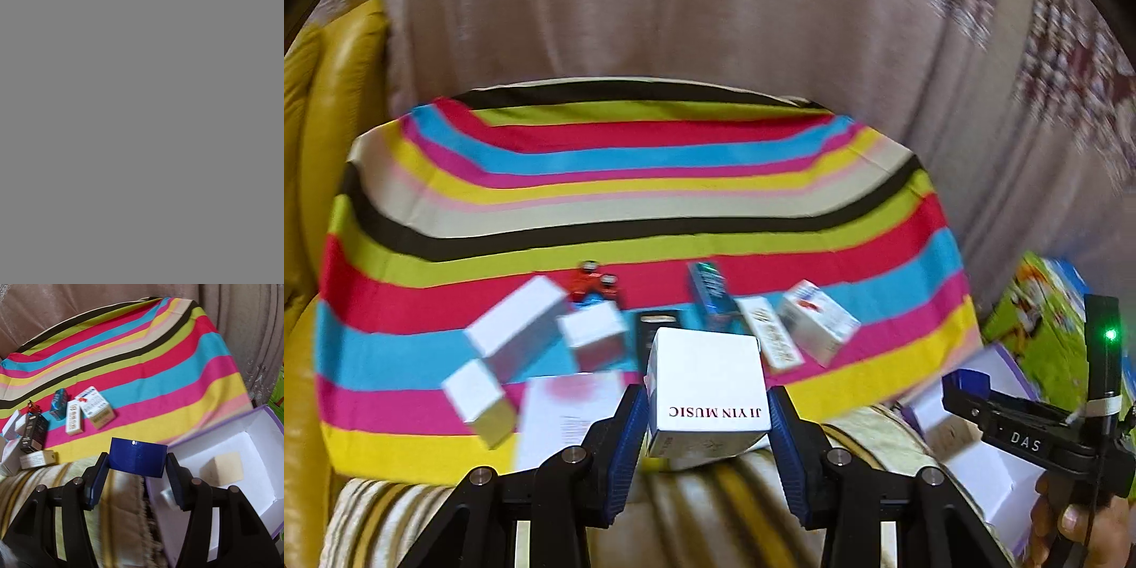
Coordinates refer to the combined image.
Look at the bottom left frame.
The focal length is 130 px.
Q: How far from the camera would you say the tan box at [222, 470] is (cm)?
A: The camera is 17.4 cm from the tan box at [222, 470].
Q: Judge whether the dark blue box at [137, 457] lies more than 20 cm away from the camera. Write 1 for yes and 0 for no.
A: 0
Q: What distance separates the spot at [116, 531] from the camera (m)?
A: The depth is 0.097 m.
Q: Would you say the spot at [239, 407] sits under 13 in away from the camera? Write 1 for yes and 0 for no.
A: 1
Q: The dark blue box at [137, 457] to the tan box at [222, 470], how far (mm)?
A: roughly 150 mm
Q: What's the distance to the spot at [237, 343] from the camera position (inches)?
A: The spot at [237, 343] sits about 20.9 in away.
